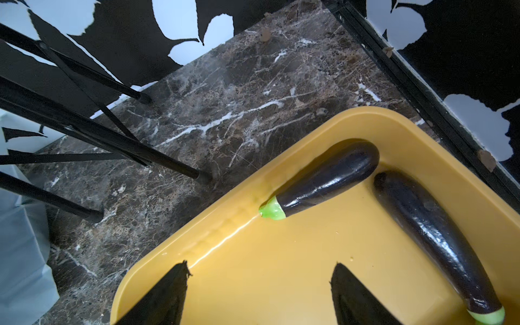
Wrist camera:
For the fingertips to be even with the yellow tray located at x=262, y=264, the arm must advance 0.094 m.
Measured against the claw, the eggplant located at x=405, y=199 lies right.
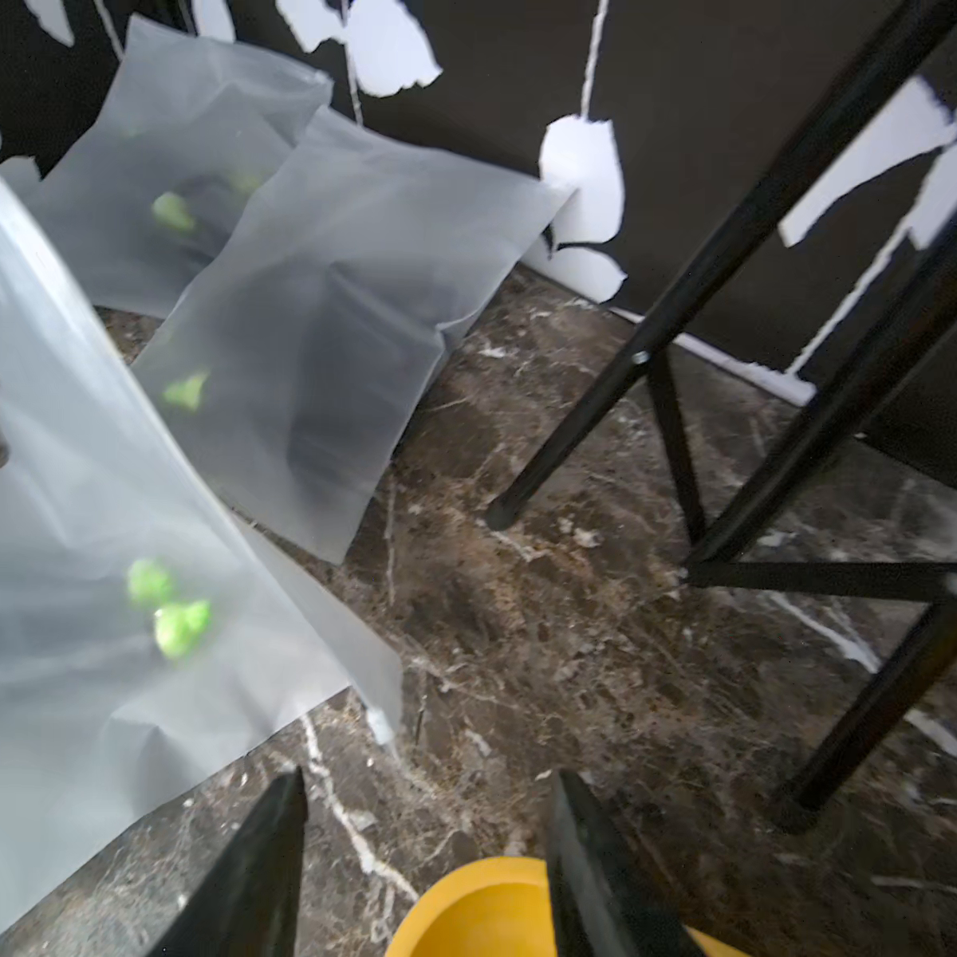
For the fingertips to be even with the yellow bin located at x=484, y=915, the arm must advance 0.058 m.
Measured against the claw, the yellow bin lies right.
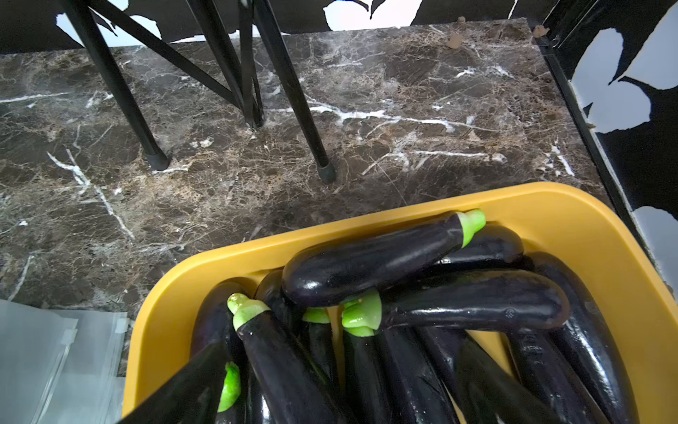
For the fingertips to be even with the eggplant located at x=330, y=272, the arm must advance 0.074 m.
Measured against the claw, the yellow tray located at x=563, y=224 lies right.
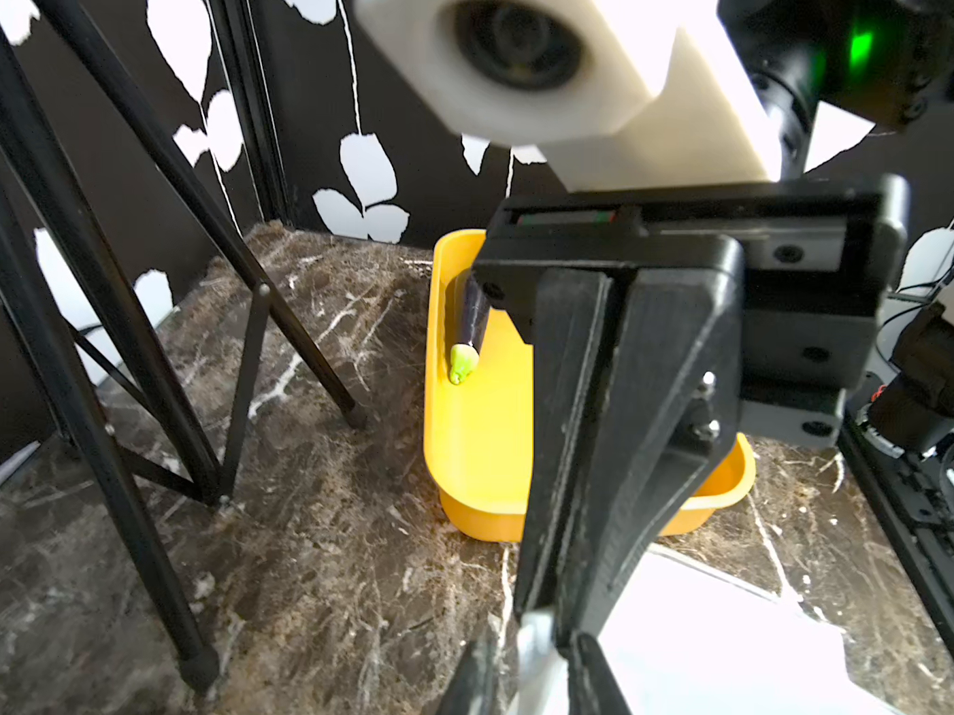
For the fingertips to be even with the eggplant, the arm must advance 0.383 m.
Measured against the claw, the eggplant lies left.
